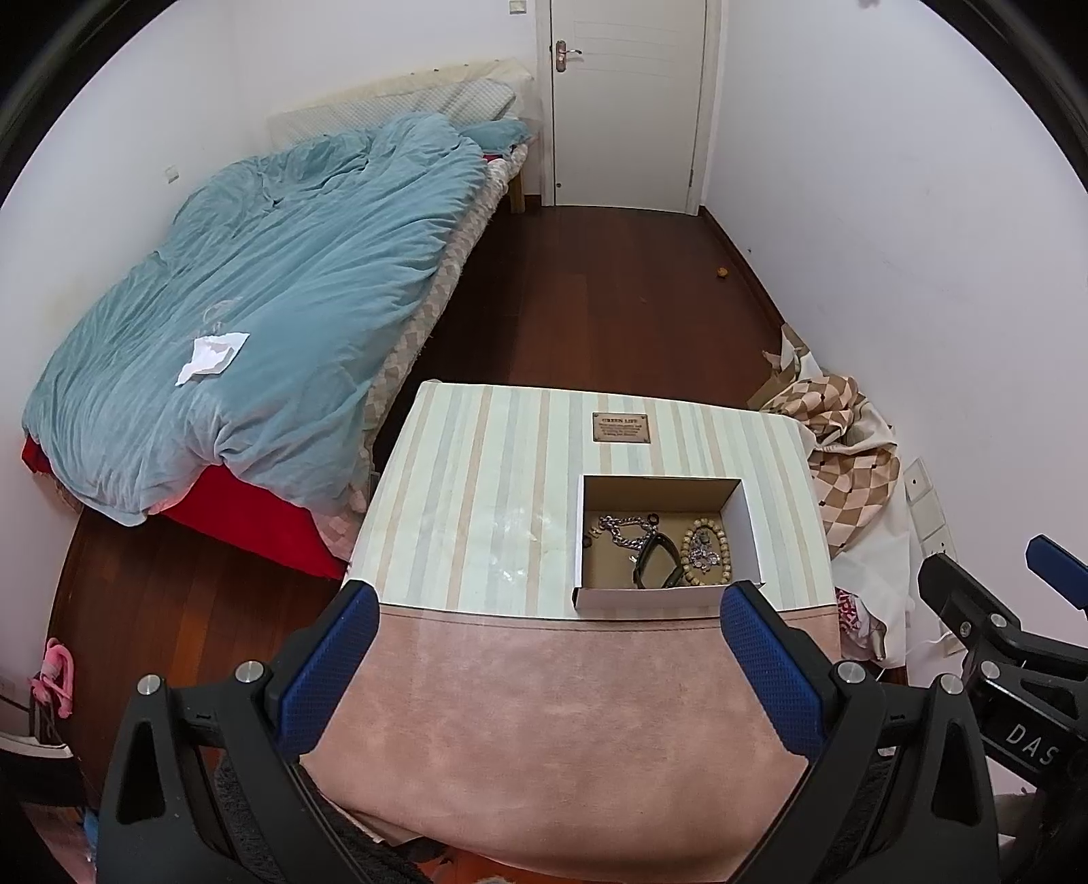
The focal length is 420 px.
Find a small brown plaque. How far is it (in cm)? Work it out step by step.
Position in the image: (610, 428)
Edges: (593, 427), (648, 428)
Size in pixels = √((648 − 593)² + (428 − 427)²) = 55 px
Physical size ≈ 7.5 cm
Distance = focal length × physical size / size in pixels = 420 × 7.5 / 55 = 57.3 cm
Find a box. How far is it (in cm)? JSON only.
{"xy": [602, 569], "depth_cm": 43.1}
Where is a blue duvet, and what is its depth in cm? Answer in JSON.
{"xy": [311, 249], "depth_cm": 66.5}
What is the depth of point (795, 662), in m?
0.07
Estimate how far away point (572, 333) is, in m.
1.38
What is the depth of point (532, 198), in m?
2.11
